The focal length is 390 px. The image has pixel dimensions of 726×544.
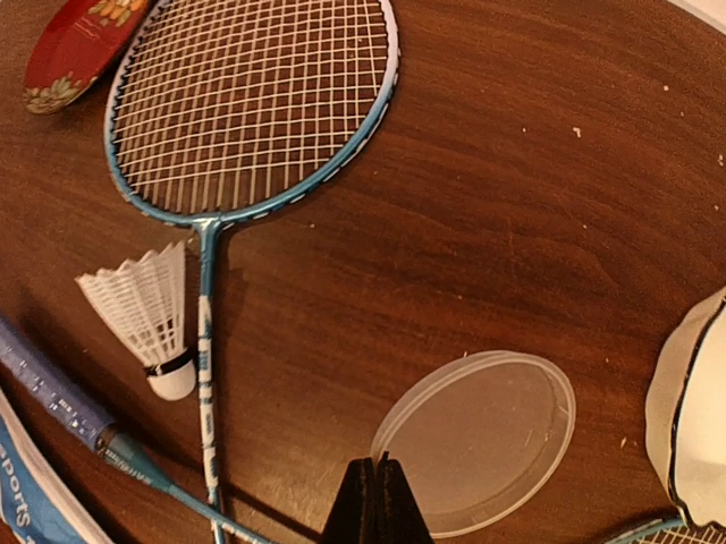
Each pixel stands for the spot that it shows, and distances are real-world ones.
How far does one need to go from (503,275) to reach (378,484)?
0.416 ft

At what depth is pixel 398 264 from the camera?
0.187 m

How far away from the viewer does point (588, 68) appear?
7.29 inches

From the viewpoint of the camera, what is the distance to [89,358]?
204 mm

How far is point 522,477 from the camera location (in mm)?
103

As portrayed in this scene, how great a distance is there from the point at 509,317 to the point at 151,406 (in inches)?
8.17

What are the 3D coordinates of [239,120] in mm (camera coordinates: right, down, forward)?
(-75, -87, 204)

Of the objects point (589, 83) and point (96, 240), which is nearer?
point (589, 83)

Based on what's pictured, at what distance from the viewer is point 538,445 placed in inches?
4.05

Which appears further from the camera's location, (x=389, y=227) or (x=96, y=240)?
(x=96, y=240)

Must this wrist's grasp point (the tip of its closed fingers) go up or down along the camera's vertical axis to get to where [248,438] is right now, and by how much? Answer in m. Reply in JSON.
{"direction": "down", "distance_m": 0.036}

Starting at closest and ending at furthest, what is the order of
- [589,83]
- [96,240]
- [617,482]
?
[617,482], [589,83], [96,240]

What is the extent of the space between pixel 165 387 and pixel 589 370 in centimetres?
21.7

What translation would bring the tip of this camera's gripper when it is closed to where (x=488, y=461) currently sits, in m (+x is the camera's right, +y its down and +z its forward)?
(0.034, 0.003, 0.010)

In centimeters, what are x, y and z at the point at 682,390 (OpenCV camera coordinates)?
(13.8, 5.3, 12.5)

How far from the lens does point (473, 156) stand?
18.8cm

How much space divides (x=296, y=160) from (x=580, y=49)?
0.187 metres

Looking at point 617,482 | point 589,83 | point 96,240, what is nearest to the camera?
point 617,482

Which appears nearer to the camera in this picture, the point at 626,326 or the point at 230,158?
the point at 626,326

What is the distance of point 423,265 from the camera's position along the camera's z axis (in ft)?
0.609

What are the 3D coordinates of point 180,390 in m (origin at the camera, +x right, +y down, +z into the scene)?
(-0.097, 0.062, 0.177)

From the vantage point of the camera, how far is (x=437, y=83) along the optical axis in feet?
0.637

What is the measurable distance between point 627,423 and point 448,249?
0.455 ft

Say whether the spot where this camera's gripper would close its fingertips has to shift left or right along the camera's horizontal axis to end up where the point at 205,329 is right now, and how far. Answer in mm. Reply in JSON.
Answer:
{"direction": "left", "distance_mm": 85}

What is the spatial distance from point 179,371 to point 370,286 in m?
0.106

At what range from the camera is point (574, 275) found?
0.176 m

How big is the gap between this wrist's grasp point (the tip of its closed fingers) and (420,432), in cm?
1.8
